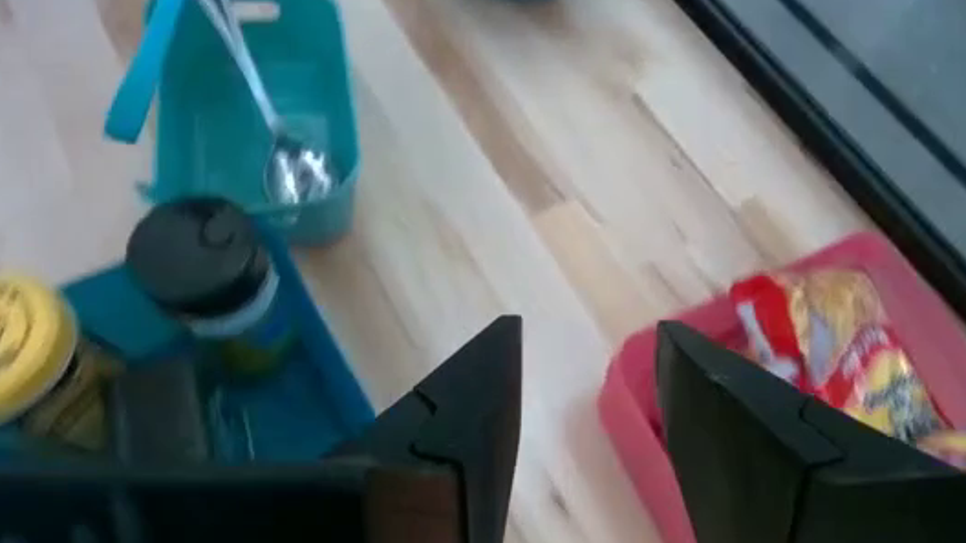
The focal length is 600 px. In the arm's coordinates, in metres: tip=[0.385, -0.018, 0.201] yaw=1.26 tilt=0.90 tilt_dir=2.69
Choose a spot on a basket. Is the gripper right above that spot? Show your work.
Basket: pixel (639, 428)
Where the gripper would land: (480, 496)
Offset right in the picture ≈ 0.065 m
Offset up in the picture ≈ 0.024 m
Picture right, in the arm's axes = (cos(yaw), sin(yaw)) = (cos(1.26), sin(1.26)) = (0.306, 0.952)
Picture up, in the arm's axes = (-sin(yaw), cos(yaw)) = (-0.952, 0.306)
Move = offset right × picture right + offset up × picture up = 0.065 × (0.306, 0.952) + 0.024 × (-0.952, 0.306) = (-0.003, 0.069) m
New position = tip + move = (0.385, -0.018) + (-0.003, 0.069) = (0.382, 0.051) m
Distance to move = √((-0.003)² + 0.069²) = 0.069 m
Lined up (within 0.02 m)? 0.069 ≥ 0.02, so no
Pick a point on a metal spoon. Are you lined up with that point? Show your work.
Metal spoon: pixel (280, 167)
Where the gripper would land: (480, 496)
Offset right in the picture ≈ -0.123 m
Offset up in the picture ≈ 0.165 m
Picture right, in the arm's axes = (cos(yaw), sin(yaw)) = (cos(1.26), sin(1.26)) = (0.306, 0.952)
Picture up, in the arm's axes = (-sin(yaw), cos(yaw)) = (-0.952, 0.306)
Move = offset right × picture right + offset up × picture up = -0.123 × (0.306, 0.952) + 0.165 × (-0.952, 0.306) = (-0.195, -0.067) m
New position = tip + move = (0.385, -0.018) + (-0.195, -0.067) = (0.190, -0.085) m
Distance to move = √((-0.195)² + (-0.067)²) = 0.206 m
Lined up (within 0.02 m)? 0.206 ≥ 0.02, so no
